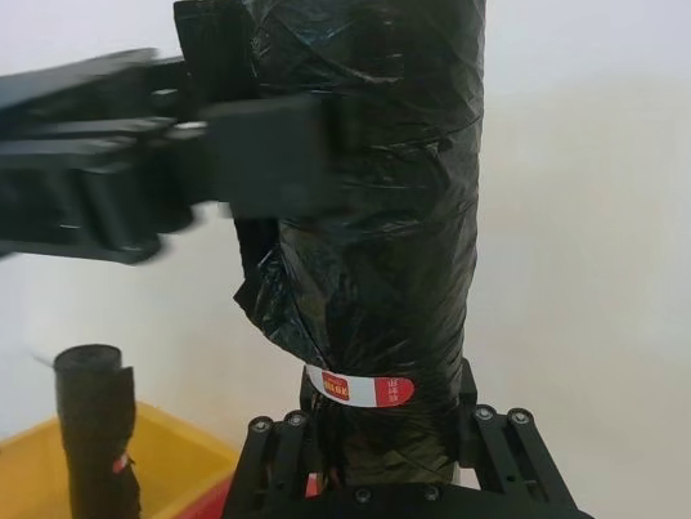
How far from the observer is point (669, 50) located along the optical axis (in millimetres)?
249

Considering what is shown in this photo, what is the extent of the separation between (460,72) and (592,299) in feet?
0.800

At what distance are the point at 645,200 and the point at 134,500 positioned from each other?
417 mm

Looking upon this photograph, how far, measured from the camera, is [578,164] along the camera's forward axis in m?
0.286

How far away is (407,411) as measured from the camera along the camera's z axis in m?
0.130

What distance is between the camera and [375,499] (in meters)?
0.113

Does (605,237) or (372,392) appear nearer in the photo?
(372,392)

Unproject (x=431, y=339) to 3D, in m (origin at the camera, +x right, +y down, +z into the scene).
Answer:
(0.021, 0.019, 0.121)

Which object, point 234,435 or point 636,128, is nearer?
point 636,128

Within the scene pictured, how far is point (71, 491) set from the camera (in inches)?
14.92

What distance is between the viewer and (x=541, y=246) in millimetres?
307

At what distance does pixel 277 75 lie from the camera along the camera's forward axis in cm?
9.2

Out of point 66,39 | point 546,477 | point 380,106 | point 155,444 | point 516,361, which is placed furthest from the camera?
point 66,39

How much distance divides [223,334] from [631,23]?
406 mm

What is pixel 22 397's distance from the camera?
615mm

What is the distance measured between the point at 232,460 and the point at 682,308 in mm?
345

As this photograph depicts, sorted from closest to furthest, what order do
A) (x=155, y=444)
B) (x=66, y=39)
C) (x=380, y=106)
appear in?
(x=380, y=106) < (x=155, y=444) < (x=66, y=39)

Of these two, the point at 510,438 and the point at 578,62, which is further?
the point at 578,62

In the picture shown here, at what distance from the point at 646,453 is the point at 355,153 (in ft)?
0.961

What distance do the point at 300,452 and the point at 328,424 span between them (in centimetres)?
1.1

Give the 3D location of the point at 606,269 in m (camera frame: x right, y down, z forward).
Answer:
(0.151, 0.006, 0.286)

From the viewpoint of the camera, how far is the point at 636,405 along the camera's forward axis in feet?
0.942

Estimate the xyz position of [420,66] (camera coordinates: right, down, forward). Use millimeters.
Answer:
(13, -34, 88)
